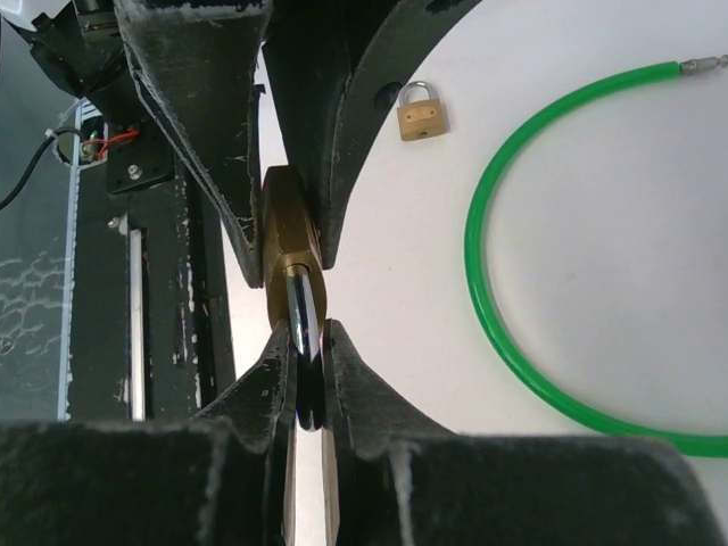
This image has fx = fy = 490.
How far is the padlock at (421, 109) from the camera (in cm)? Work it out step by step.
Real size ≈ 3.8 cm
Opposite edges: (397, 114), (441, 106)
Apparent size = √((441 − 397)² + (114 − 106)²) = 45 px
Depth = focal length × real size ÷ apparent size = 490 × 3.8 ÷ 45 = 41.4 cm
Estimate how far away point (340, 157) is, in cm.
13.0
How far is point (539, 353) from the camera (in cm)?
33.1
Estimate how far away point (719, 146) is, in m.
0.352
